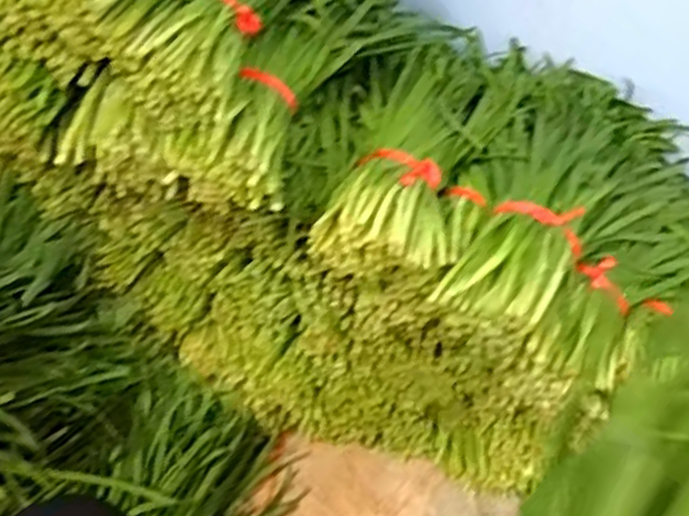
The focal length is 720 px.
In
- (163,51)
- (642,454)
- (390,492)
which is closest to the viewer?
(642,454)

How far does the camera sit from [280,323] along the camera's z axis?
0.825 metres

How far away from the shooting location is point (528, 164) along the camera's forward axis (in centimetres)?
71.8

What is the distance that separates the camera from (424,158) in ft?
2.402

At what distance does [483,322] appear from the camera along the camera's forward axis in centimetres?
63.0

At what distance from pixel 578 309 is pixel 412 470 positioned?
1.133 ft

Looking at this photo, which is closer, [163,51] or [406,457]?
[163,51]

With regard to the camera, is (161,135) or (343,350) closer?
(161,135)

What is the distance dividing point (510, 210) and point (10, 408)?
0.543 metres

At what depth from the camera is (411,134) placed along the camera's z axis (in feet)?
2.467

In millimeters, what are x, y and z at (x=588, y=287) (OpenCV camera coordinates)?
(236, 29, 696)

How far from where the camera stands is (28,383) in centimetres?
74.7

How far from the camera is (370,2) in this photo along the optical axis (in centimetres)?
80.0

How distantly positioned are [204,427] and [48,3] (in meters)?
0.496

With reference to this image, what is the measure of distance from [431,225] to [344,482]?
1.282 feet

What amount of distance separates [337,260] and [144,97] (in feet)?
0.747

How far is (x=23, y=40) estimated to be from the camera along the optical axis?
634 mm

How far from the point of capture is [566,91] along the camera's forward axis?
86.0 centimetres

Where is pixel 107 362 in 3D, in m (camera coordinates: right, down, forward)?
(-0.265, 0.117, 0.803)

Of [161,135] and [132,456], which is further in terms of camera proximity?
[132,456]

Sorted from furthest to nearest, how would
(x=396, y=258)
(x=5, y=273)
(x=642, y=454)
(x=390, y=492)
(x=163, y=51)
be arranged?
1. (x=390, y=492)
2. (x=5, y=273)
3. (x=396, y=258)
4. (x=163, y=51)
5. (x=642, y=454)

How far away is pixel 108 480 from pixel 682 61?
33.45 inches

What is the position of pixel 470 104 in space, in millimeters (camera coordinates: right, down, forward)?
(148, -180, 842)
